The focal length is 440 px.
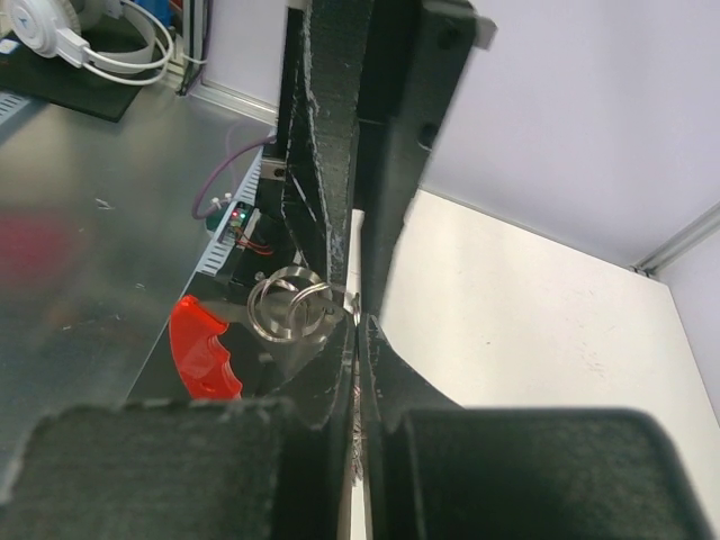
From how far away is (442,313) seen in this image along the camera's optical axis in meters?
0.684

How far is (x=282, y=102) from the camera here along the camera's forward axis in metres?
0.196

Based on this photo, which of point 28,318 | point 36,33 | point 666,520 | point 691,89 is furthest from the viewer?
point 691,89

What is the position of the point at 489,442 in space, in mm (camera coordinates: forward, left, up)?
(32, -10, -12)

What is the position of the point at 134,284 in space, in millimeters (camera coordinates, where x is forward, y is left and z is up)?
(548, 285, -10)

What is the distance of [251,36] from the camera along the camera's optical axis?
2.455 feet

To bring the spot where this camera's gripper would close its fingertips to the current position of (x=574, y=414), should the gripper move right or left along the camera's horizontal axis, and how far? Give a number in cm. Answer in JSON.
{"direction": "right", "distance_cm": 1.8}

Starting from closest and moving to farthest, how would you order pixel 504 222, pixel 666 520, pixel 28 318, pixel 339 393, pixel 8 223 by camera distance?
pixel 666 520 → pixel 339 393 → pixel 28 318 → pixel 8 223 → pixel 504 222

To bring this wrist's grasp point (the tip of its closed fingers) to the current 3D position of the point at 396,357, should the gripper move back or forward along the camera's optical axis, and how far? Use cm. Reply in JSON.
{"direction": "back", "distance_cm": 4.2}

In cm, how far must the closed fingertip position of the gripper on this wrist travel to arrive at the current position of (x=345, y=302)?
1.9

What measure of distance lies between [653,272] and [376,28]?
1.060 meters

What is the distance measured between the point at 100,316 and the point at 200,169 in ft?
0.957

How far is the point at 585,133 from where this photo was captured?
791 millimetres

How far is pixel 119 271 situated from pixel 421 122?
1.674 ft

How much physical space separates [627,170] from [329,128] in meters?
0.868

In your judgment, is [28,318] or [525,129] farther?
[525,129]

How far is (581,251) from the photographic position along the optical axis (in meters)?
0.903

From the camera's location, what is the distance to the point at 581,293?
82.2cm

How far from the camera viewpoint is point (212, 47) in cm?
77.4

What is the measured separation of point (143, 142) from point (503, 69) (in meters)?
0.599

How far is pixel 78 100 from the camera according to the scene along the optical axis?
67.7 centimetres

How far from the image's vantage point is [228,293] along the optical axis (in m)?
0.583

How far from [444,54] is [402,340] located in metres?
0.504

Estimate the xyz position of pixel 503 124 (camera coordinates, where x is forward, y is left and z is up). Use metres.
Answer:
(0.804, -0.261, 0.279)

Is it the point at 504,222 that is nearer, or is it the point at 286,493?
the point at 286,493

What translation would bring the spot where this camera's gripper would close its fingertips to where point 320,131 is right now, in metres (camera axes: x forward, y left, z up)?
(0.010, 0.014, 0.070)
